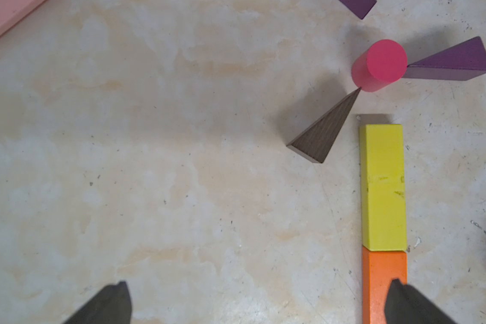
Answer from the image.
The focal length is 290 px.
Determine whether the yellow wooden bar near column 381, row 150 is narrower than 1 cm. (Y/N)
N
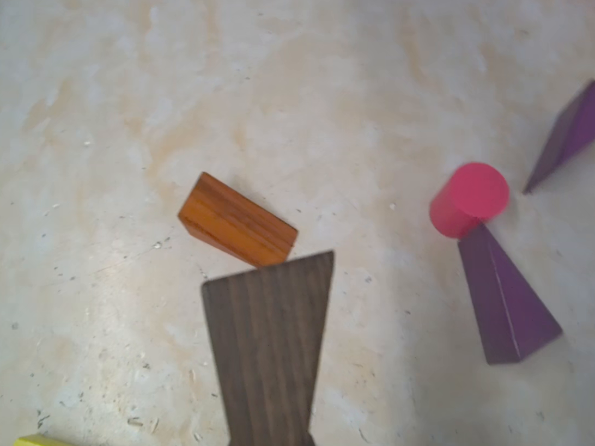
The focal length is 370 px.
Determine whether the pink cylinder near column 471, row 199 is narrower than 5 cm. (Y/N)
Y
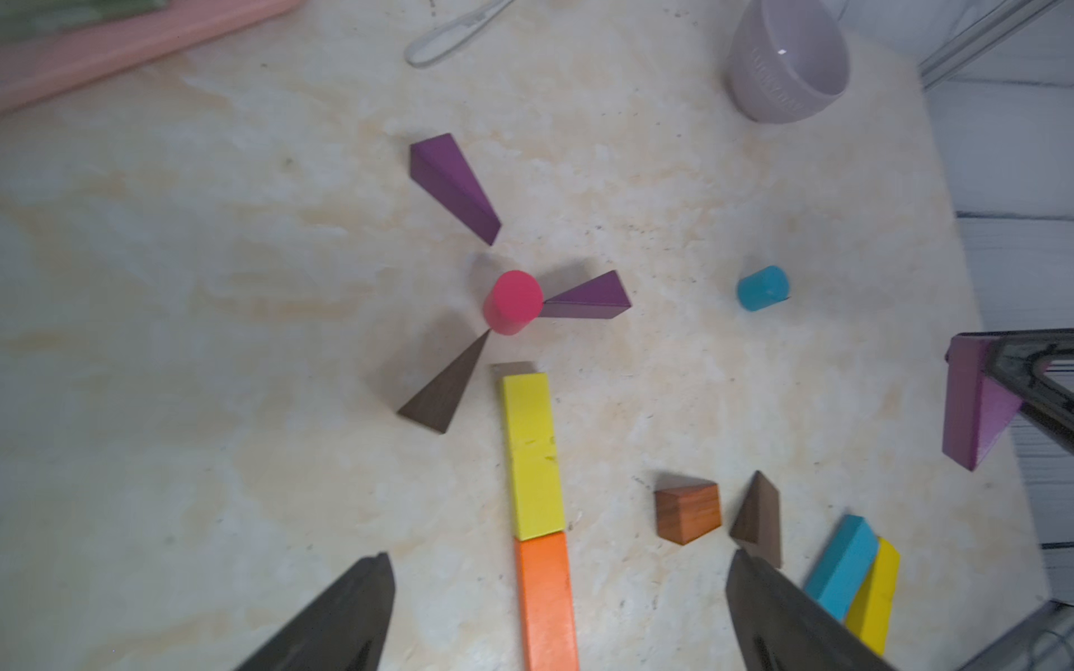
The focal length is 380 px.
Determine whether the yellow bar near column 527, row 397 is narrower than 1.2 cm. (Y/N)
N
